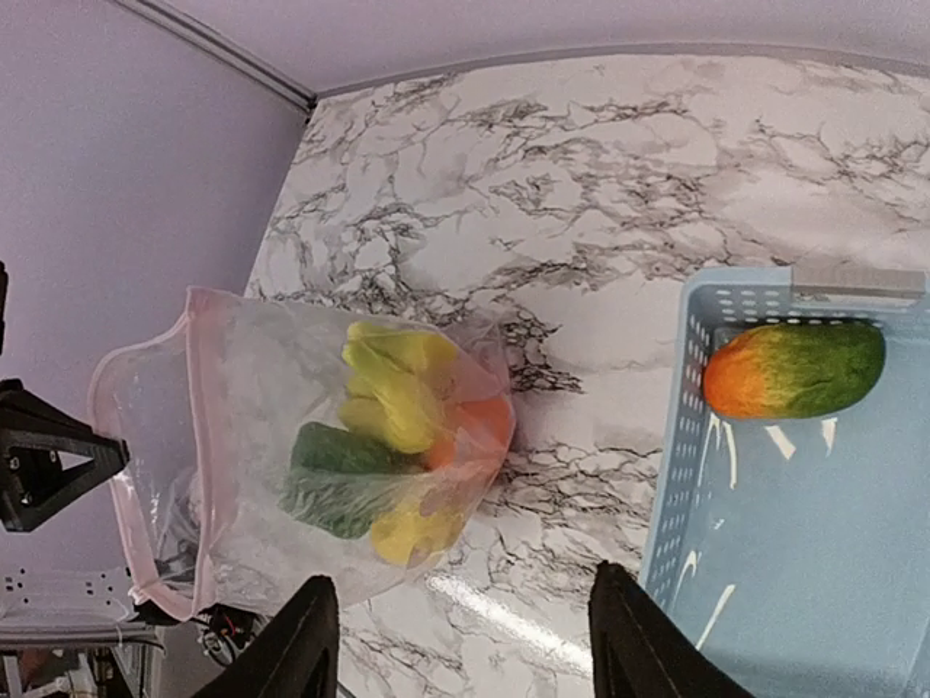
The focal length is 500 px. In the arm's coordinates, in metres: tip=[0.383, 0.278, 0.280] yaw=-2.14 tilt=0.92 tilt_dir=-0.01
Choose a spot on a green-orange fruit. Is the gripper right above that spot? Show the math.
Green-orange fruit: at (779, 371)
Going straight down, the gripper lands at: (658, 522)
Gap right in the picture ≈ 0.076 m
Gap up in the picture ≈ 0.077 m
Picture right, in the arm's axes = (cos(yaw), sin(yaw)) = (cos(-2.14), sin(-2.14)) = (-0.539, -0.842)
Picture up, in the arm's axes = (-sin(yaw), cos(yaw)) = (0.842, -0.539)
Move = gap right · picture right + gap up · picture up = 0.076 · (-0.539, -0.842) + 0.077 · (0.842, -0.539) = (0.024, -0.105) m
Goal = tip + move = (0.383, 0.278) + (0.024, -0.105) = (0.407, 0.173) m
Length of the move = √(0.024² + (-0.105)²) = 0.108 m
Lined up (within 0.02 m)? 0.108 ≥ 0.02, so no
